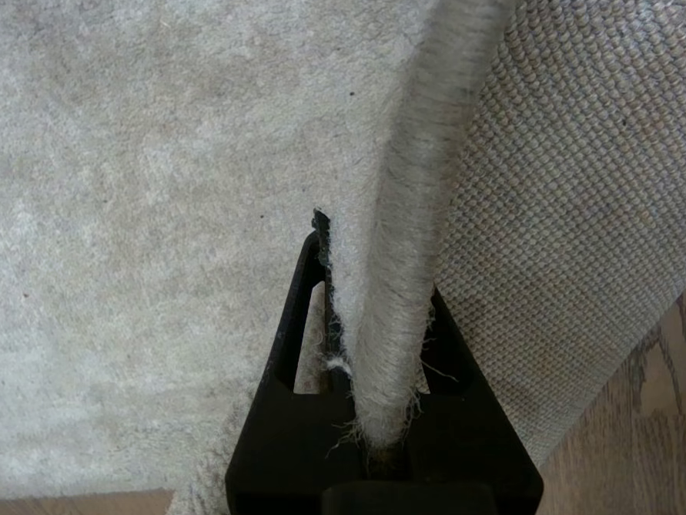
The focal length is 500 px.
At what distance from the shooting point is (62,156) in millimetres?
309

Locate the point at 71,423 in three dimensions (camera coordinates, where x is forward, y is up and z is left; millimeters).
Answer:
(430, -149, 244)

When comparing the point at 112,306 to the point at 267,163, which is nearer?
the point at 267,163

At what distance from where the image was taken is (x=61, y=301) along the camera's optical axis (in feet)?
1.20

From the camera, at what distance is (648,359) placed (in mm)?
324

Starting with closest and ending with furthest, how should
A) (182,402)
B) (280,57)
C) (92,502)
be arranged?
(280,57) → (182,402) → (92,502)

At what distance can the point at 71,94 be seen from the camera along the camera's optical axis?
0.29 m

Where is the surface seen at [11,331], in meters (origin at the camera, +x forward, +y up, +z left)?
(0.388, -0.060, 0.270)

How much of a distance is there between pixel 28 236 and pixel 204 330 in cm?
14.1

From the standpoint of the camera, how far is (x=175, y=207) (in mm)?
317

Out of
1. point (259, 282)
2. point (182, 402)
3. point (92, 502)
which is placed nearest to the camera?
point (259, 282)

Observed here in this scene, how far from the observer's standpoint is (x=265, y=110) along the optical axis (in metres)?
0.28

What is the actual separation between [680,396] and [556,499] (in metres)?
0.13

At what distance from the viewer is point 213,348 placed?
1.206 feet

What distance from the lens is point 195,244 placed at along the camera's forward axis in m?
0.33

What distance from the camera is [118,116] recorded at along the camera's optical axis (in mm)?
293

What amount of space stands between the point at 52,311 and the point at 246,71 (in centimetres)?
24.4

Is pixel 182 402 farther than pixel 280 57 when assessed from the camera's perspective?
Yes

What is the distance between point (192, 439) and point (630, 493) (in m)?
0.35

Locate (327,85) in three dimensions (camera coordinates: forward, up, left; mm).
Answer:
(273, 93, 9)

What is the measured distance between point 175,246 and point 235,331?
76 mm

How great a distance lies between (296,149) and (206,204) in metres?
0.07
